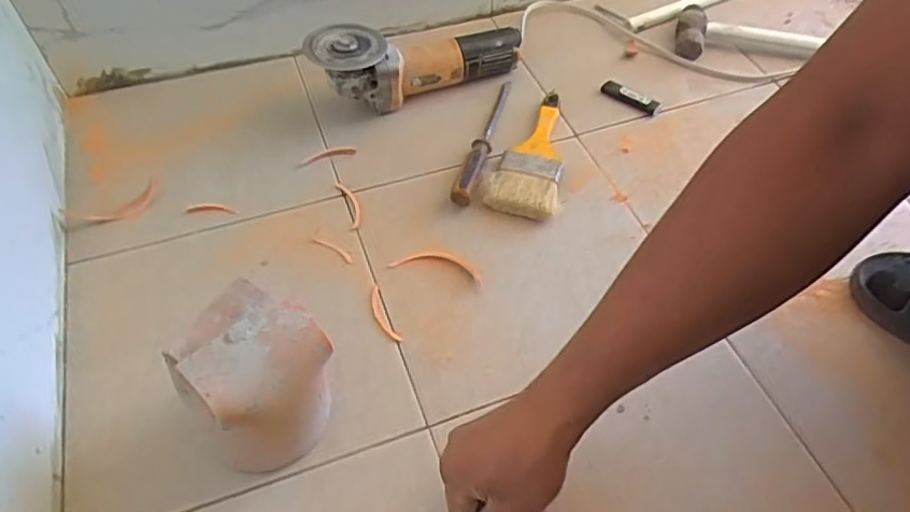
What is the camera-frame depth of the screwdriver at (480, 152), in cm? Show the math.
Edges: (508, 81), (456, 204)
Physical size parallel to the image plane ~ 16.3 cm
Apparent size = sqrt((508 - 456)**2 + (204 - 81)**2) = 134 px
Focal length ~ 620 px
Depth = focal length * physical size / apparent size = 620 * 16.3 / 134 = 75.4 cm
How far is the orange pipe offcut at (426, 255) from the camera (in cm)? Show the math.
Edges: (387, 265), (481, 283)
Physical size parallel to the image plane ~ 10.3 cm
Apparent size = sqrt((481 - 387)**2 + (283 - 265)**2) = 96 px
Depth = focal length * physical size / apparent size = 620 * 10.3 / 96 = 66.5 cm
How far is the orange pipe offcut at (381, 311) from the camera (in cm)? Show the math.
Edges: (373, 284), (400, 343)
Physical size parallel to the image plane ~ 6.3 cm
Apparent size = sqrt((400 - 373)**2 + (343 - 284)**2) = 65 px
Depth = focal length * physical size / apparent size = 620 * 6.3 / 65 = 60.1 cm
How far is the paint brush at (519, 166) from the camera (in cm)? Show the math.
Edges: (552, 91), (525, 218)
Physical size parallel to the image plane ~ 15.5 cm
Apparent size = sqrt((552 - 525)**2 + (218 - 91)**2) = 130 px
Depth = focal length * physical size / apparent size = 620 * 15.5 / 130 = 73.9 cm
